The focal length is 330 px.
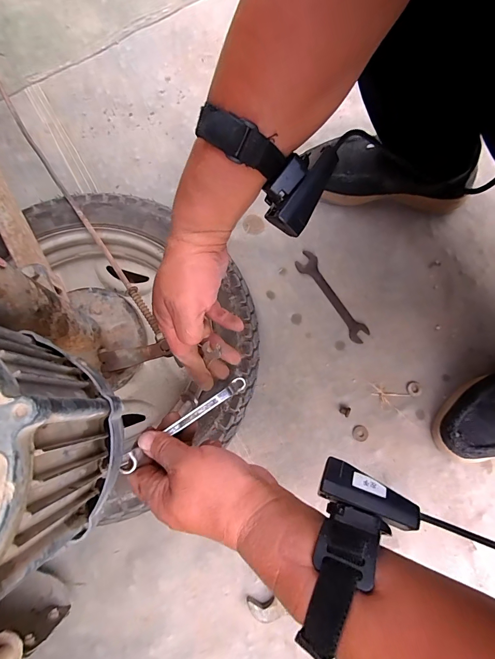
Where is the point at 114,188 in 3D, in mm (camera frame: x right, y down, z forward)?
(-224, -238, 559)

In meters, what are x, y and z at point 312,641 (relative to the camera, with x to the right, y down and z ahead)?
(0.038, 0.183, 0.195)

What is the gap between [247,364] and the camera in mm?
437

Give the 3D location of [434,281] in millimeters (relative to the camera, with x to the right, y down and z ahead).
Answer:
(289, -75, 514)

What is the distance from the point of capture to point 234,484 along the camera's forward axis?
0.798ft

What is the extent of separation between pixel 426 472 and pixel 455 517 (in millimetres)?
70

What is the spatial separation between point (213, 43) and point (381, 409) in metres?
0.698

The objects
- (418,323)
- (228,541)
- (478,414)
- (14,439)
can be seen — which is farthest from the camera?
(418,323)

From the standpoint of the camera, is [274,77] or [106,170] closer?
[274,77]

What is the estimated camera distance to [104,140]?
0.572 m

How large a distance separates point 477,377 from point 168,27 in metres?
0.801

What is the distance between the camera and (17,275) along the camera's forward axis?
0.801 feet

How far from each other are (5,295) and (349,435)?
1.450ft

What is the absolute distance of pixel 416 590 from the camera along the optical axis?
18.7 centimetres

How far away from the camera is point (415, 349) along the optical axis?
50.4 cm

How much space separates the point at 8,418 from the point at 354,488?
225mm

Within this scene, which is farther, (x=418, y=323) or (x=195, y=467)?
(x=418, y=323)

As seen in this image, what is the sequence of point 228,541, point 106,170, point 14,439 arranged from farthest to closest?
1. point 106,170
2. point 228,541
3. point 14,439

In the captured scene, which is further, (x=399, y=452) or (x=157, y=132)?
(x=157, y=132)

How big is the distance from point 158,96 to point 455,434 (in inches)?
28.66

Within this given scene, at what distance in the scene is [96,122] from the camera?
0.583m

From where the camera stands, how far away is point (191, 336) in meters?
0.286

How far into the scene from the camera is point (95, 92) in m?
0.595
